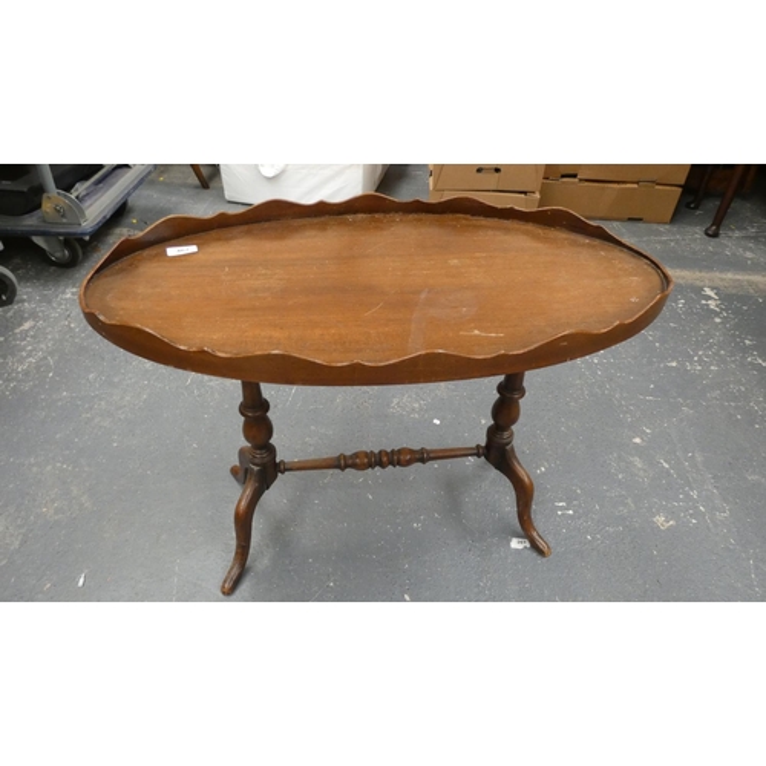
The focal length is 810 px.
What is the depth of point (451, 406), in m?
1.748
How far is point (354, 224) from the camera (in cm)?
136.3
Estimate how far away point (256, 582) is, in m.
1.400
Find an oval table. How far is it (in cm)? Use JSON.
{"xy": [369, 310], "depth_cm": 115.3}
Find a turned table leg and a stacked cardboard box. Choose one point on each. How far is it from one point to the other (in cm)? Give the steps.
Turned table leg: pixel (250, 475), depth ~ 138.9 cm
Stacked cardboard box: pixel (615, 190), depth ~ 253.6 cm
Difference across the image ~ 121.8 cm
Depth difference = 253.6 - 138.9 = 114.7 cm
Distance = sqrt(difference across the image**2 + depth difference**2) = sqrt(121.8**2 + 114.7**2) = 167.3 cm
